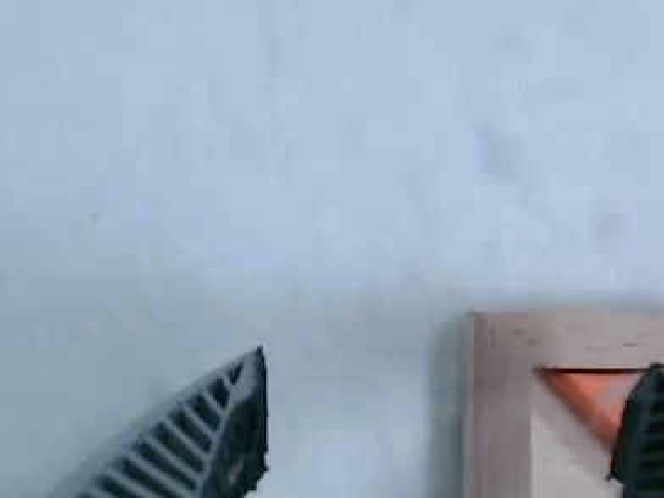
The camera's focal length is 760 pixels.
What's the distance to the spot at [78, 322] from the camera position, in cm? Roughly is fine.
About 14 cm.

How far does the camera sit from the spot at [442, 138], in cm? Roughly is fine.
14 cm, roughly.

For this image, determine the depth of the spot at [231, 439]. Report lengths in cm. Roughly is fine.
Approximately 10 cm.

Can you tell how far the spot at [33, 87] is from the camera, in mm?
Somewhere near 136 mm.

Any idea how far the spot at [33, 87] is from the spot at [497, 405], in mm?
Around 101 mm, point to point.

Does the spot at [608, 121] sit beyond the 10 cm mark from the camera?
Yes

